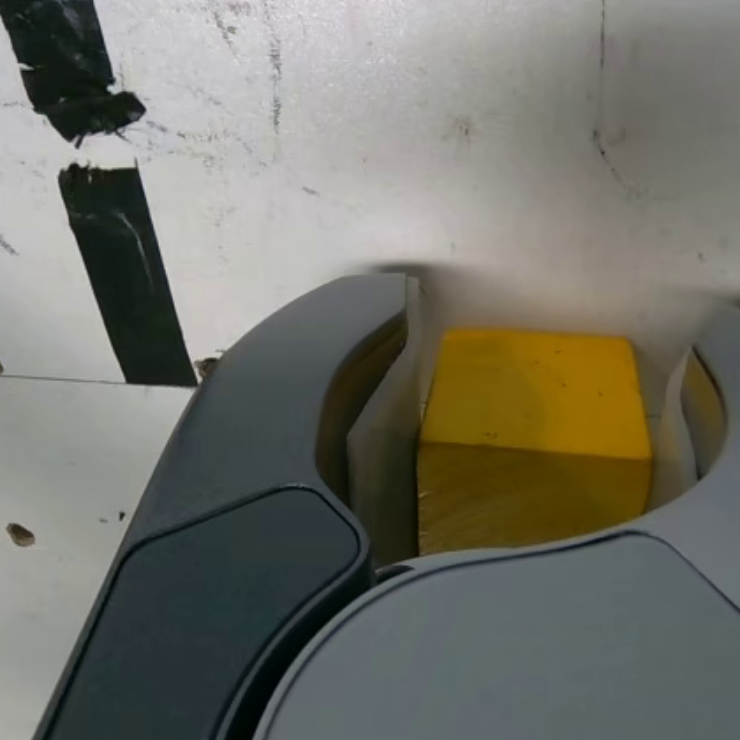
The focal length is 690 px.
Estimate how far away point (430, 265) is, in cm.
13.9
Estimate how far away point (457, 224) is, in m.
0.134
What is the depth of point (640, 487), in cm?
11.1
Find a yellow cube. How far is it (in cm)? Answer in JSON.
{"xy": [534, 443], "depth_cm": 11.3}
